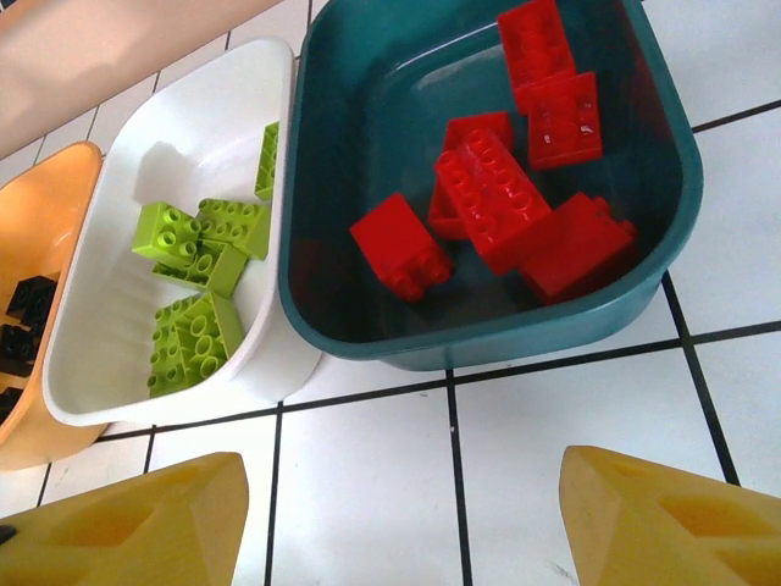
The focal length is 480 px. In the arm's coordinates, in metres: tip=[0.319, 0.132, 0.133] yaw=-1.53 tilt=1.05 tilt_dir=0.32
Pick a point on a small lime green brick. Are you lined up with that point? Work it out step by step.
Small lime green brick: at (166, 232)
Going straight down, the gripper lands at: (538, 522)
Error right in the picture ≈ -0.184 m
Error up in the picture ≈ 0.167 m
Picture right, in the arm's axes = (cos(yaw), sin(yaw)) = (cos(-1.53), sin(-1.53)) = (0.041, -0.999)
Picture up, in the arm's axes = (-sin(yaw), cos(yaw)) = (0.999, 0.041)
Move = error right × picture right + error up × picture up = -0.184 × (0.041, -0.999) + 0.167 × (0.999, 0.041) = (0.159, 0.191) m
Goal = tip + move = (0.319, 0.132) + (0.159, 0.191) = (0.478, 0.323) m
Length of the move = √(0.159² + 0.191²) = 0.249 m
Lined up (within 0.02 m)? 0.249 ≥ 0.02, so no
